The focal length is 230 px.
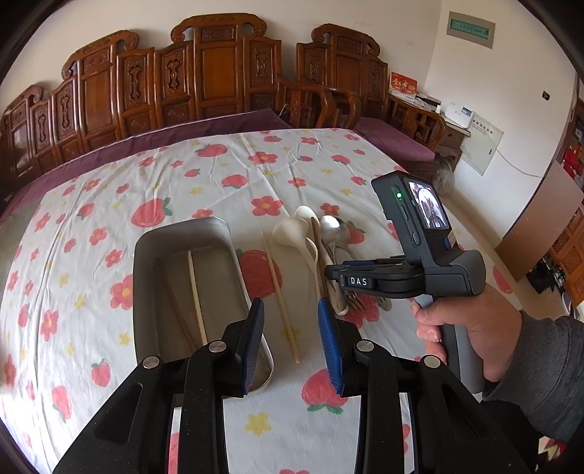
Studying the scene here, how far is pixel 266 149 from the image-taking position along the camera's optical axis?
51.9 centimetres

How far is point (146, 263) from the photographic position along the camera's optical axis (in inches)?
9.55

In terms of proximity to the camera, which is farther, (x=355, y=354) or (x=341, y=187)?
(x=341, y=187)

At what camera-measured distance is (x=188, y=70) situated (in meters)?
0.794

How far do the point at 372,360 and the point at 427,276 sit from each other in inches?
3.97

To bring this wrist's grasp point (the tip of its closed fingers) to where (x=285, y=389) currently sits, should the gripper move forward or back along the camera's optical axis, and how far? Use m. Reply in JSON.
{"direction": "forward", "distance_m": 0.065}

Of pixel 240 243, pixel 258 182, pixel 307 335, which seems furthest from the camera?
pixel 258 182

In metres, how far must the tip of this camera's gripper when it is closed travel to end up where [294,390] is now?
0.127

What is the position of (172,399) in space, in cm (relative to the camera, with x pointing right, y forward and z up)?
(-4.5, 6.1, -5.7)

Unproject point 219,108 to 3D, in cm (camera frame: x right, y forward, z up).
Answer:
(-38.5, 98.8, 75.1)

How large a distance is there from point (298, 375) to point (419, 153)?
1170mm

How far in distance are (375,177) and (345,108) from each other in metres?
0.575

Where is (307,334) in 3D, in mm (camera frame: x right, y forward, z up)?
(17, 238, -96)

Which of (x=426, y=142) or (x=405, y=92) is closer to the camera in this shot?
(x=426, y=142)

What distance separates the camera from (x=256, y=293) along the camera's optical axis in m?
0.265

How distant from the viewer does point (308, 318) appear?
0.251m

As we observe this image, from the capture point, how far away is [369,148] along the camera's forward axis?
0.618 metres

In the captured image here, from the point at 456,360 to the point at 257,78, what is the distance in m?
1.352

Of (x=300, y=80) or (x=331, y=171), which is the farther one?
(x=300, y=80)

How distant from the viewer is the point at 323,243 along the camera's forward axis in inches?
12.08

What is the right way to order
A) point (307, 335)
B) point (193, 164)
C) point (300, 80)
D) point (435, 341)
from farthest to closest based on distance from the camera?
1. point (300, 80)
2. point (193, 164)
3. point (307, 335)
4. point (435, 341)

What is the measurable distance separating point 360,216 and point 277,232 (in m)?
0.159

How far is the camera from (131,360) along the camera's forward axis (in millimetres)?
183

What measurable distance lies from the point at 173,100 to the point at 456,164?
201.5 cm

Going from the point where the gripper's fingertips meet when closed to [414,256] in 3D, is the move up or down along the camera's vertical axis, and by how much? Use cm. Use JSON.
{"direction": "up", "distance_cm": 2.9}

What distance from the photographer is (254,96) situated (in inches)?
40.02

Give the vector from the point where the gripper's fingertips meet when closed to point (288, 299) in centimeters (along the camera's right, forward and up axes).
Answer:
(-0.3, 13.5, -2.7)
